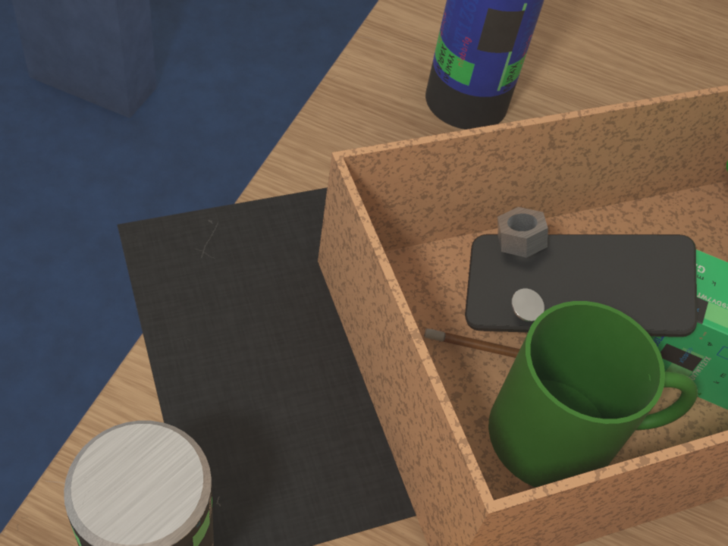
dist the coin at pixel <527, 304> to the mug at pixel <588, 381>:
0.074 m.
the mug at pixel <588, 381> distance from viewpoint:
0.643 m.
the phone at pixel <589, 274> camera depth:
0.632 m.
